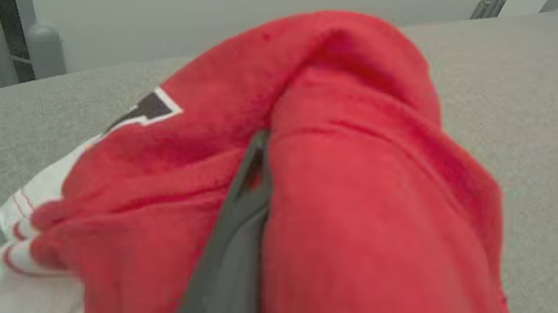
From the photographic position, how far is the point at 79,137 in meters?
0.242

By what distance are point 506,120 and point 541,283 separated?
0.525ft

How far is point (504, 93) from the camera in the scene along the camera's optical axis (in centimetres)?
37.3

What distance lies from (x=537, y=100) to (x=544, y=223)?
0.169 metres

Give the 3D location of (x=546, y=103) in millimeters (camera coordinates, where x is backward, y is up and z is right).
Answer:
(-376, 52, 266)

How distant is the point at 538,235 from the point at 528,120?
13.6cm

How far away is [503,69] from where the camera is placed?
16.14 inches

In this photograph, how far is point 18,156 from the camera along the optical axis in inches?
8.92

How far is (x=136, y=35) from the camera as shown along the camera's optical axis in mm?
586

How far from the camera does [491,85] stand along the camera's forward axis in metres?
0.379

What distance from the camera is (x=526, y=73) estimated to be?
1.364 feet

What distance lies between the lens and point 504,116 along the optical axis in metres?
0.344

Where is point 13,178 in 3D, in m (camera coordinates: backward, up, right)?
(-0.216, -0.012, -0.146)

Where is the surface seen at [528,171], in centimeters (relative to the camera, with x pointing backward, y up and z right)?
(-30.0, -1.2, 19.4)

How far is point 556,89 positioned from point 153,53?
55.6 cm

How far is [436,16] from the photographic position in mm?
993
